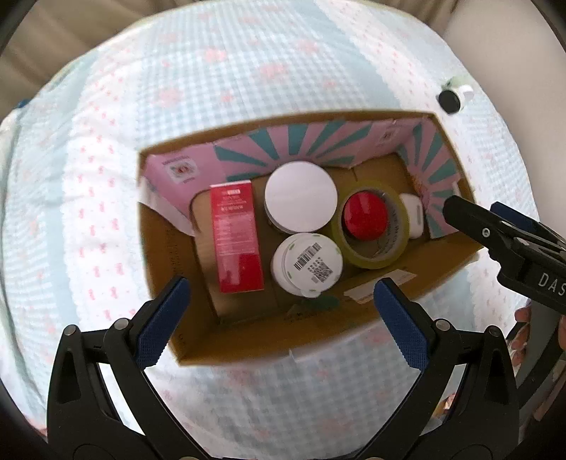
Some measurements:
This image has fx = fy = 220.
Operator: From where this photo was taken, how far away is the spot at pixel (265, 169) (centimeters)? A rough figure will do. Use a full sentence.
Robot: The distance between the lens and the spot at pixel (265, 169) is 24 centimeters.
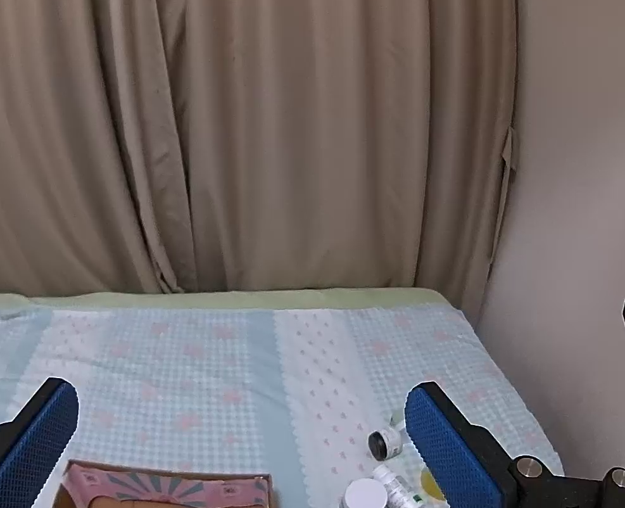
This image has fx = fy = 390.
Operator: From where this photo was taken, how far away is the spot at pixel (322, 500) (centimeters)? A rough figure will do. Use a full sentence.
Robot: The distance between the lens and the spot at pixel (322, 500) is 53 centimeters.
